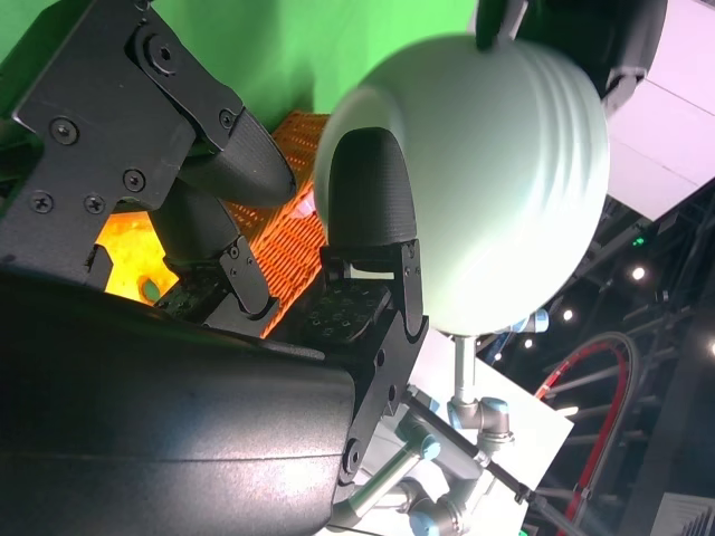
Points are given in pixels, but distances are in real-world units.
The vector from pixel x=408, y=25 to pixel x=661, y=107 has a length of 2.20 metres.
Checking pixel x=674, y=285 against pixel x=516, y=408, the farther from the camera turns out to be pixel x=674, y=285.
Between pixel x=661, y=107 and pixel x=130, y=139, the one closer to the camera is pixel x=130, y=139.
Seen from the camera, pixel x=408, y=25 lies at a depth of 0.58 metres.
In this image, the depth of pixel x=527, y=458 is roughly 1.90 metres.
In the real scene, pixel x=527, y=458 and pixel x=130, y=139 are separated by 2.16 metres, point to point.
